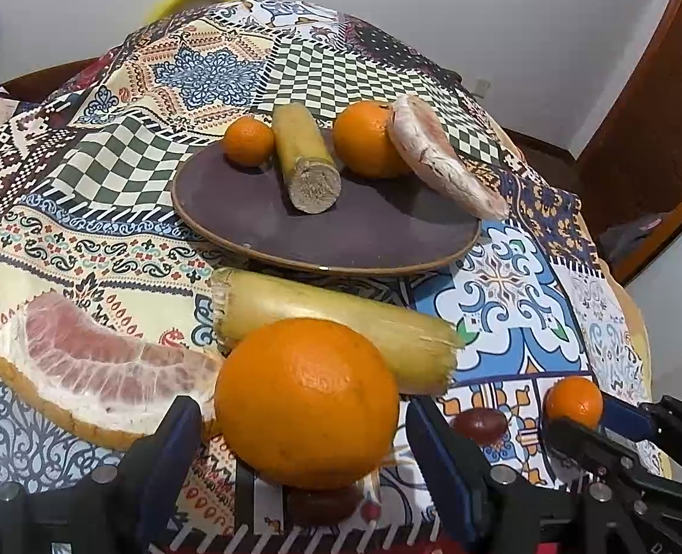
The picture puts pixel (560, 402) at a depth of 0.15 meters.
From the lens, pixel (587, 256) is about 0.30 meters away.
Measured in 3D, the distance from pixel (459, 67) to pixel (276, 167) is 1.54 meters.
